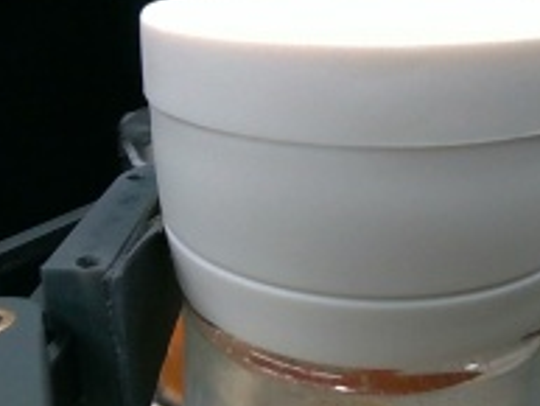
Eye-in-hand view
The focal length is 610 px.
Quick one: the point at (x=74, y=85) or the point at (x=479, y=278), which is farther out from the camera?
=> The point at (x=74, y=85).
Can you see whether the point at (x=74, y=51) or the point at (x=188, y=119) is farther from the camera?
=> The point at (x=74, y=51).
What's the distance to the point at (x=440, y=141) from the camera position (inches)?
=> ~2.2 inches.
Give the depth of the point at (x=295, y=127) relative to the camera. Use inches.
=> ~2.3 inches.
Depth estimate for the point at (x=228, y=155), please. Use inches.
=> ~2.5 inches.
